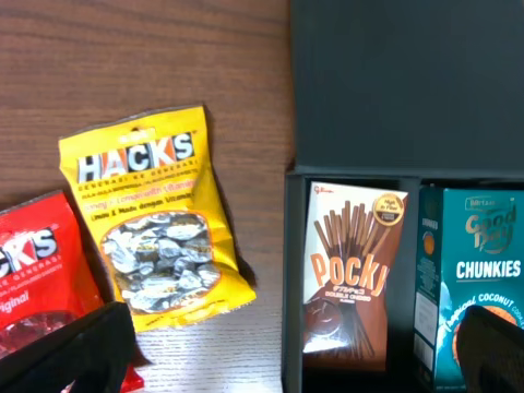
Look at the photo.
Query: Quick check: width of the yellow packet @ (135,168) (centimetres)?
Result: To grasp the yellow packet @ (135,168), the gripper must open about 9.4 centimetres.
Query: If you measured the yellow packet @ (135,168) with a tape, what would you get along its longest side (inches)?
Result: The span of the yellow packet @ (135,168) along its longest direction is 6.5 inches.
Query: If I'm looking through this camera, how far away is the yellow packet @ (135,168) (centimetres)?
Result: From the lens, the yellow packet @ (135,168) is about 26.4 centimetres away.
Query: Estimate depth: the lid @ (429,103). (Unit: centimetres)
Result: The lid @ (429,103) appears at a camera distance of 24.3 centimetres.
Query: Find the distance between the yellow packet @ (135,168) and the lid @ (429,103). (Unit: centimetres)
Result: Measured point to point, the yellow packet @ (135,168) and the lid @ (429,103) are 21.6 centimetres apart.
